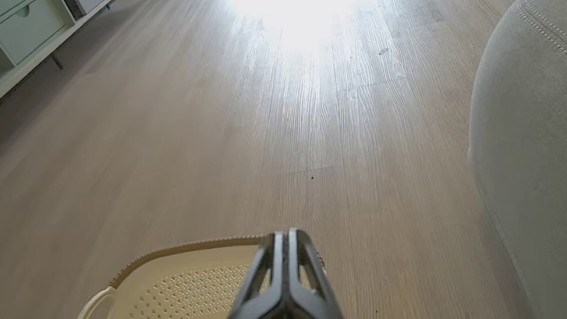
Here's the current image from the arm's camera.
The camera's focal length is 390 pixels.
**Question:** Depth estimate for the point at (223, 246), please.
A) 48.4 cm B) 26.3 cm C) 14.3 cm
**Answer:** A

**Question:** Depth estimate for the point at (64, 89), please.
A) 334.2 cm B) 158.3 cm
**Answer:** B

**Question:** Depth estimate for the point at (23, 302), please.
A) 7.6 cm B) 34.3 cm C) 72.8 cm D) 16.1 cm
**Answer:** C

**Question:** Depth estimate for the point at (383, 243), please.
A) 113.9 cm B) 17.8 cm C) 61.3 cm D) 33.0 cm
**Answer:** C

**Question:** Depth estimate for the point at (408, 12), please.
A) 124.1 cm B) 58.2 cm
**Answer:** A

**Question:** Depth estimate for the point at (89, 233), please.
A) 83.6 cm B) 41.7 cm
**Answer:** A

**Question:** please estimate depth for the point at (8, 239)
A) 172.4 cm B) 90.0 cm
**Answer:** B

